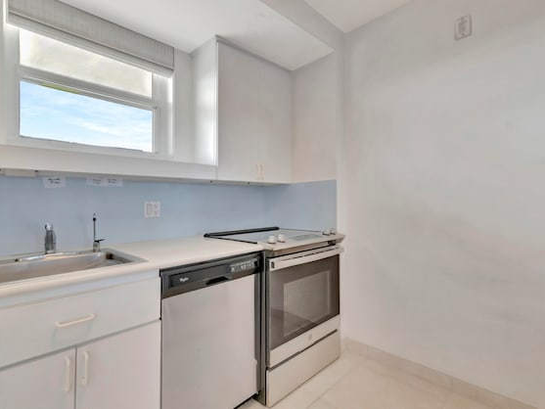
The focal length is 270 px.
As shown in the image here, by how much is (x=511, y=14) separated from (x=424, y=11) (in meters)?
0.50

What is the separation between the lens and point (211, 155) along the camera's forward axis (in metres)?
1.92

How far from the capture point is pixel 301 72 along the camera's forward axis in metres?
2.44

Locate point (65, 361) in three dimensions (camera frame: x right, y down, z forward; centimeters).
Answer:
(-78, 59, 100)

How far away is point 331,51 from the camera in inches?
87.5

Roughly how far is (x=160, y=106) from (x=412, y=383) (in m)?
2.65

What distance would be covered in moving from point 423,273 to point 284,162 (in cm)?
135

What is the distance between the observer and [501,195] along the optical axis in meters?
1.62

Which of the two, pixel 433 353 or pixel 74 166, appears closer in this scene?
pixel 74 166

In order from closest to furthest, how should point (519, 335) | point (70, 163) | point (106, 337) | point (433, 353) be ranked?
point (106, 337)
point (70, 163)
point (519, 335)
point (433, 353)

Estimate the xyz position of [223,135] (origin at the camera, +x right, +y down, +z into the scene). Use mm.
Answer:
(-351, -492, 1942)

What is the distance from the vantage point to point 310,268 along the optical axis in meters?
1.95

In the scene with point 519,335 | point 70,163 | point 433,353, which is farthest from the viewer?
point 433,353

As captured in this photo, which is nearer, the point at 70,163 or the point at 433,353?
the point at 70,163

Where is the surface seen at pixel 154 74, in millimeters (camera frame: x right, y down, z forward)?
(-890, -972, 2027)

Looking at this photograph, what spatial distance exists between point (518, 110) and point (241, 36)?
177cm

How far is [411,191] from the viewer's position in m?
1.96

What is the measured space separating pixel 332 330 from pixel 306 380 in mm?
401

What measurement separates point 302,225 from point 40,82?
80.7 inches

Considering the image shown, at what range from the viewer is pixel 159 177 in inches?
64.9

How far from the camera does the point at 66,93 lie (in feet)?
5.38

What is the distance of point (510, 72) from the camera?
5.22ft

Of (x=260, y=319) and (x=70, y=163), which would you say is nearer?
(x=70, y=163)
